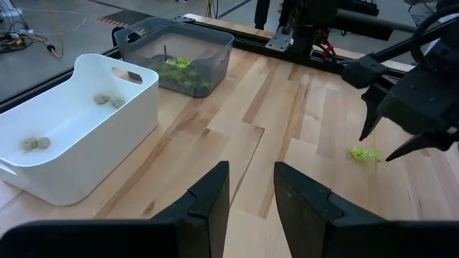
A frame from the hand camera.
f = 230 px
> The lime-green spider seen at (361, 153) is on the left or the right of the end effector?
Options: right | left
right
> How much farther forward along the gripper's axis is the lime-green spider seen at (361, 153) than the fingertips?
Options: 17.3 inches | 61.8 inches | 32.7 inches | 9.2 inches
9.2 inches
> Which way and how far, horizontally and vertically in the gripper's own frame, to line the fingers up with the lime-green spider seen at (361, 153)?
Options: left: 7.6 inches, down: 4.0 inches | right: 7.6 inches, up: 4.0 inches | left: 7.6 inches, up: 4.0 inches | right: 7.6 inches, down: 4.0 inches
right: 7.6 inches, down: 4.0 inches
